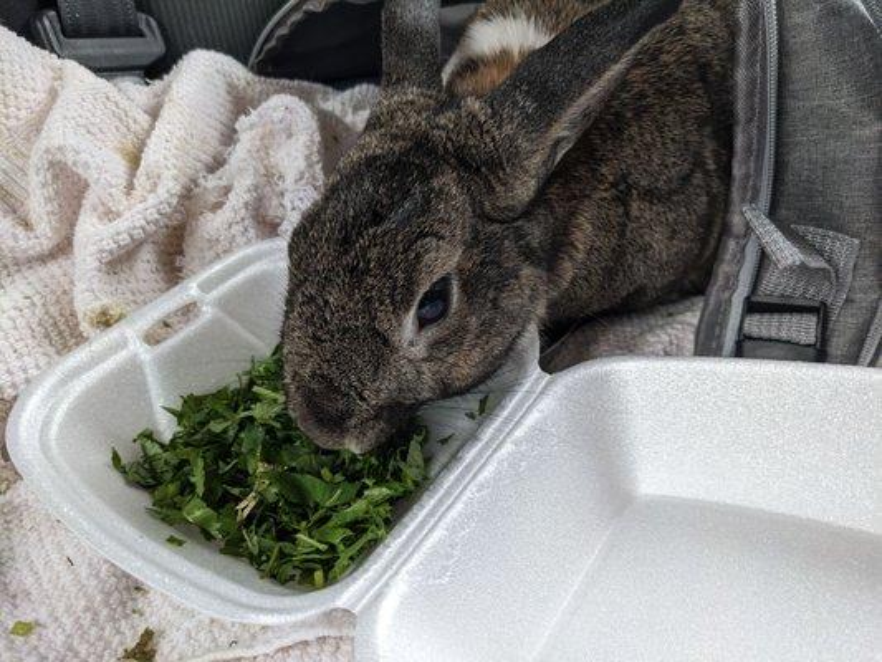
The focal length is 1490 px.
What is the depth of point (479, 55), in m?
0.580
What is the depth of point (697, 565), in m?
0.473
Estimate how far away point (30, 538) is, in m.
0.507
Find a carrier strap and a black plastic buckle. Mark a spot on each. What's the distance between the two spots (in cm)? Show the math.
Carrier strap: pixel (795, 288), depth ≈ 52.0 cm
Black plastic buckle: pixel (103, 47), depth ≈ 63.0 cm
Offset across the image ≈ 28.7 cm
Depth offset = 63.0 − 52.0 = 11.0 cm
Straight-line distance = √(offset across the image² + depth offset²) = √(28.7² + 11.0²) = 30.7 cm
